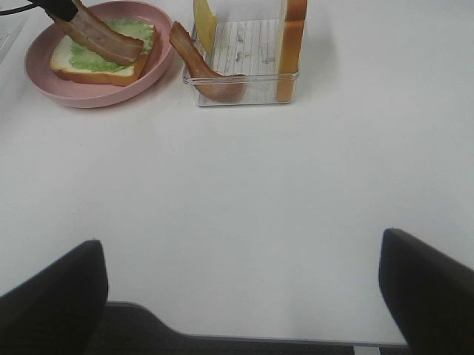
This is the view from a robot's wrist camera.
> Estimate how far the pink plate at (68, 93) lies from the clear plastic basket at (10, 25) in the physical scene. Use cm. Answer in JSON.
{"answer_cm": 24.5}
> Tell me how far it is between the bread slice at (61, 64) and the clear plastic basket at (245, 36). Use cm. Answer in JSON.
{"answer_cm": 25.0}
